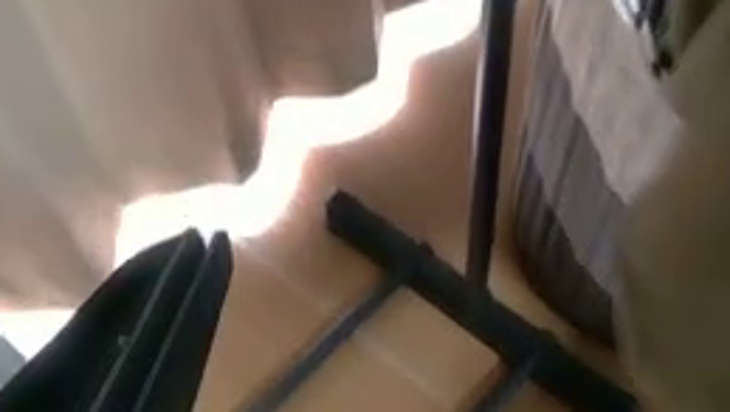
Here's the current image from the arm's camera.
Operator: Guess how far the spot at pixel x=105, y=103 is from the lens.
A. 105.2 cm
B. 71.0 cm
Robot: B
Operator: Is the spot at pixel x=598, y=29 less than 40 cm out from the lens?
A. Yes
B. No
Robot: B
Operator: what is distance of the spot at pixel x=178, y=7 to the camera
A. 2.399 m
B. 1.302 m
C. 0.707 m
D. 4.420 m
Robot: C
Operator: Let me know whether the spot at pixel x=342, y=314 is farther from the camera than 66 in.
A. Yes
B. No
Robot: B
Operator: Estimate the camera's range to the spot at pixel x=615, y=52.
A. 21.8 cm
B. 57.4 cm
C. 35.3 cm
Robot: B
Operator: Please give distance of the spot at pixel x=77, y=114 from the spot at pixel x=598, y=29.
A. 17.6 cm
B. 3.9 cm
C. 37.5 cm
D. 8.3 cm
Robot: C
